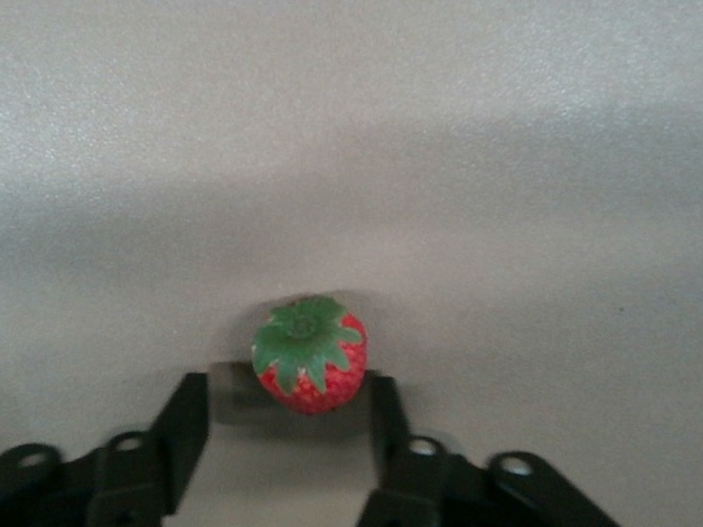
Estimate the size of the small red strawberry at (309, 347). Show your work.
Physical size ≈ 3.1 cm
Opposite edges: (309, 298), (309, 413)
Apparent size = 413 - 298 = 115 px
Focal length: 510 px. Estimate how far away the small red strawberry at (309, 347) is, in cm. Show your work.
Depth = focal length · physical size / apparent size = 510 · 3.1 / 115 = 13.7 cm
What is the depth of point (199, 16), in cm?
14.2
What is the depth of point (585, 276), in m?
0.15
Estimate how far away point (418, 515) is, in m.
0.09
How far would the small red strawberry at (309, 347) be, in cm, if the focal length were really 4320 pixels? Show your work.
Depth = focal length · physical size / apparent size = 4320 · 3.1 / 115 = 116.5 cm
